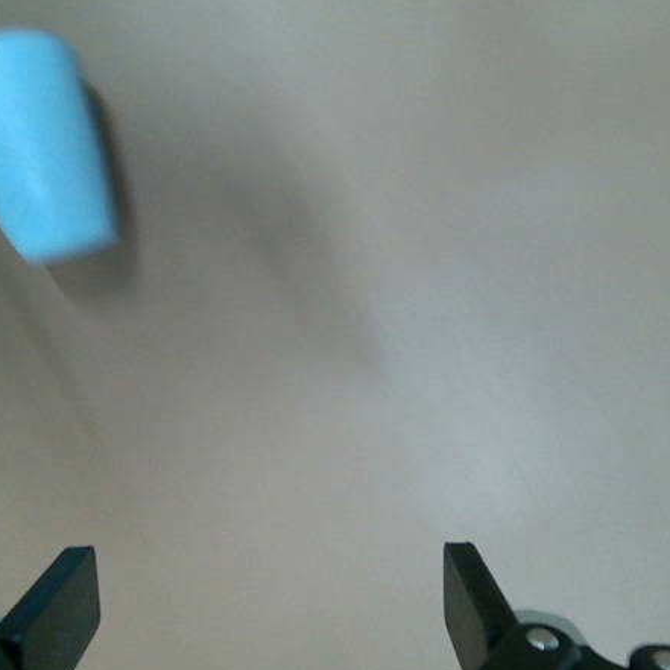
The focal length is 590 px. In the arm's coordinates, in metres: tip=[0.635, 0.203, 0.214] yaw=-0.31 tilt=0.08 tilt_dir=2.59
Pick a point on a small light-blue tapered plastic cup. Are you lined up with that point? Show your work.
Small light-blue tapered plastic cup: pixel (8, 94)
Going straight down, the gripper lands at: (314, 404)
Offset right in the image: about -0.143 m
Offset up in the image: about 0.170 m
Image right, in the arm's axes = (cos(yaw), sin(yaw)) = (cos(-0.31), sin(-0.31)) = (0.952, -0.305)
Image up, in the arm's axes = (-sin(yaw), cos(yaw)) = (0.305, 0.952)
Move = offset right * image right + offset up * image up = -0.143 * (0.952, -0.305) + 0.170 * (0.305, 0.952) = (-0.084, 0.205) m
Target = tip + move = (0.635, 0.203) + (-0.084, 0.205) = (0.551, 0.408) m
Distance to move = sqrt((-0.084)^2 + 0.205^2) = 0.222 m
Lined up (within 0.02 m)? 0.222 >= 0.02, so no
